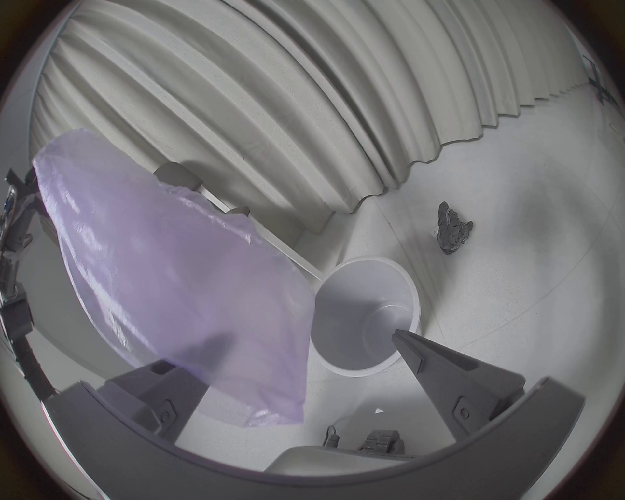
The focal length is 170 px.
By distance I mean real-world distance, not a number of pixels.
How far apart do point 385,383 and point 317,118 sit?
0.878 m

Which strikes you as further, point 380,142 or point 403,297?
point 380,142

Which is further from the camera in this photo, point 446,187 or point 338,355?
point 446,187

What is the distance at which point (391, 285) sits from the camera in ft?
1.193

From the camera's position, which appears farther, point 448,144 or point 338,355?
point 448,144

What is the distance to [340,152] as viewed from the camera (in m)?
0.633

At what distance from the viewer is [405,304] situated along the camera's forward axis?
0.425 metres

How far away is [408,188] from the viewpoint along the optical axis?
662mm

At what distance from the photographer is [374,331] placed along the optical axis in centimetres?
45.4

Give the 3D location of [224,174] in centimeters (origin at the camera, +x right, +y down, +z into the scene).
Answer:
(-40.8, -35.6, 69.2)

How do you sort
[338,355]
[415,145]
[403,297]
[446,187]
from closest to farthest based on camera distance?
1. [338,355]
2. [403,297]
3. [446,187]
4. [415,145]

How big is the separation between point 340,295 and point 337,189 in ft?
1.633

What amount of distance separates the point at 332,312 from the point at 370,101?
72.1 centimetres

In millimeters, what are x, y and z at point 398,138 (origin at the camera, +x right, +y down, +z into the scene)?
(381, -493, 606)

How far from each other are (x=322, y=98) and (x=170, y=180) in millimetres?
658

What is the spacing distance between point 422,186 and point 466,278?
43.7 cm

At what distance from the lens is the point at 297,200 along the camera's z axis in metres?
0.782

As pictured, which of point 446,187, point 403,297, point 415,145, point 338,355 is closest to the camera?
point 338,355

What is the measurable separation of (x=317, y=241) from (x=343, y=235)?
16.2 centimetres

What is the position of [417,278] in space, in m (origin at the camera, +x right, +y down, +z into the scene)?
(0.321, 0.083, 0.459)

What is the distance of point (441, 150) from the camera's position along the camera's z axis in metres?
0.619

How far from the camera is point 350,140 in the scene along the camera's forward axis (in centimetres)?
56.5

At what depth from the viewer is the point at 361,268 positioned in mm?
357
